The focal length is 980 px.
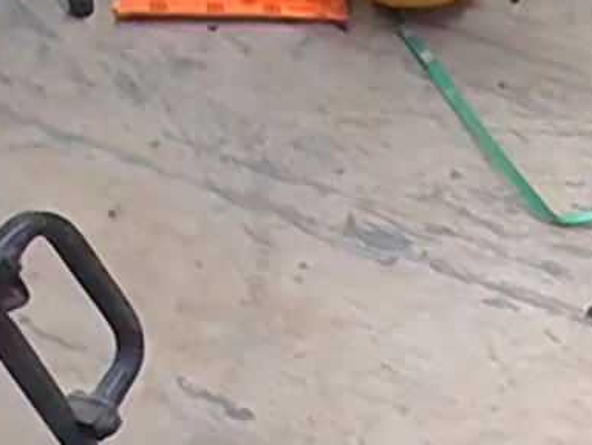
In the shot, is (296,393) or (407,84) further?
(407,84)

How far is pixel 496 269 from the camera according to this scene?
1145 mm

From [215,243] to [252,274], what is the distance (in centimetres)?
6.7

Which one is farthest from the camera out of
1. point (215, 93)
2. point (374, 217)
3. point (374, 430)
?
point (215, 93)

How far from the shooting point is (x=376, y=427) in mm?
1002

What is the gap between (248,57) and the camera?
1.393 metres

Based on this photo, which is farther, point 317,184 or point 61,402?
point 317,184

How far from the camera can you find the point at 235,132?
1.288m

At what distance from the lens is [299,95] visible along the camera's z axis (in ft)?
4.487

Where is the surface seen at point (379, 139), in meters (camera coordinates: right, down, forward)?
(0.112, -0.111, 1.308)

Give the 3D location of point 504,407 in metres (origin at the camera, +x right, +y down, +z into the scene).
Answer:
(0.220, 0.195, 1.012)

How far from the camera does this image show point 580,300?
43.91 inches

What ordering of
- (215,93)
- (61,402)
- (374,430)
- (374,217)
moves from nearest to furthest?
(61,402), (374,430), (374,217), (215,93)

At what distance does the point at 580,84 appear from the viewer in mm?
1357

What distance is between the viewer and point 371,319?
1.090 meters

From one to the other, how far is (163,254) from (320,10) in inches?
19.56

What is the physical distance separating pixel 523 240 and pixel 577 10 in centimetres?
48.3

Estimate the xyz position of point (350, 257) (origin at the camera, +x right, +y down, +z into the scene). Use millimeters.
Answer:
(64, 41, 1151)

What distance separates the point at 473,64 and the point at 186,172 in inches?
17.43

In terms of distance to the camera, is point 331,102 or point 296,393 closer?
point 296,393

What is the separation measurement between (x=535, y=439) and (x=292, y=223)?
0.387m

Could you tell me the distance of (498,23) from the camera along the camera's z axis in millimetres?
1427

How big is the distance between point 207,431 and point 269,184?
1.145 feet
